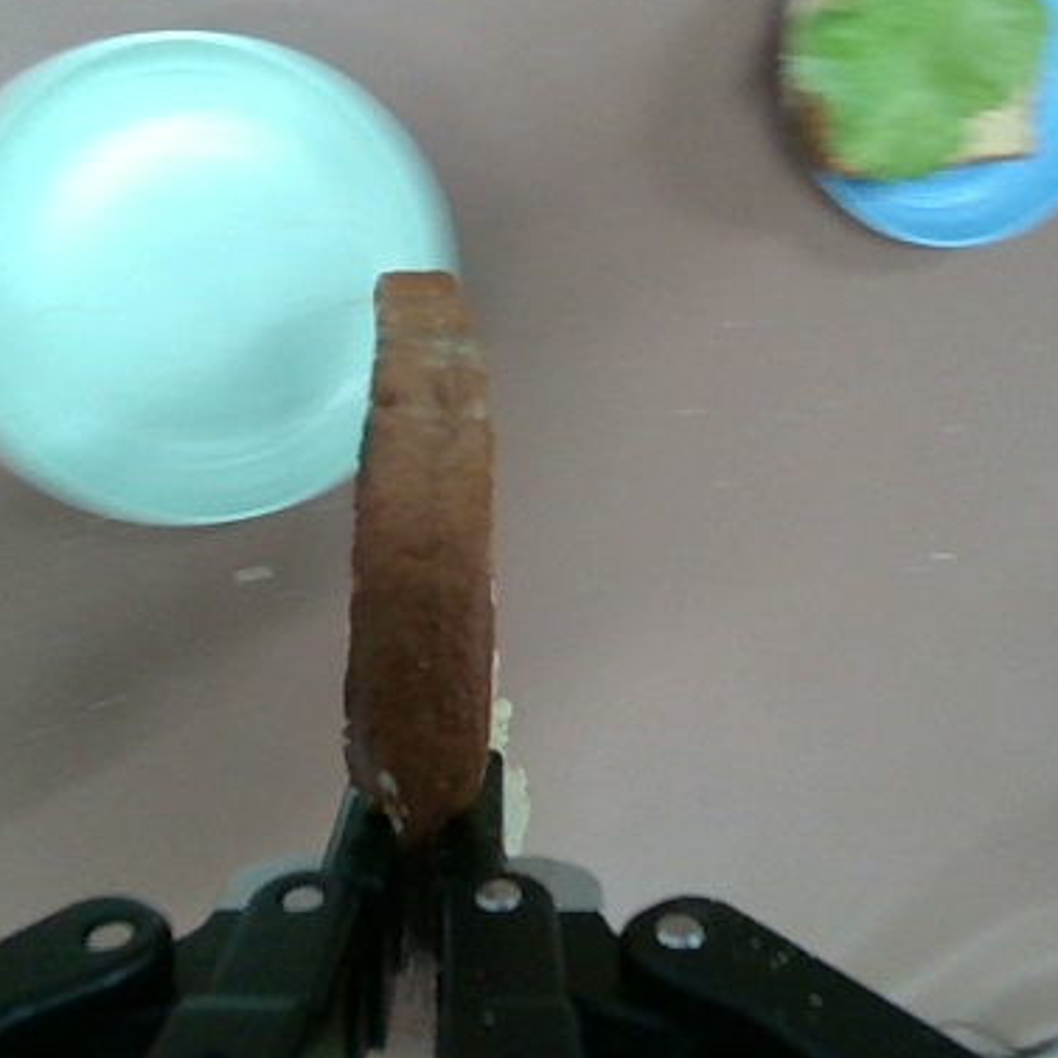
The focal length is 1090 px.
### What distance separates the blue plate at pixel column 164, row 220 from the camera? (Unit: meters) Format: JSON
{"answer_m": 0.445}

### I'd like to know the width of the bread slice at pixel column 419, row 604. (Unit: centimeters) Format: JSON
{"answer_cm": 1.8}

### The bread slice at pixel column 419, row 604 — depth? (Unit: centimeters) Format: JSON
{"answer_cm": 13.6}

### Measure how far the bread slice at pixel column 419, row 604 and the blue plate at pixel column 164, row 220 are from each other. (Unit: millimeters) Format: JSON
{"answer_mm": 348}

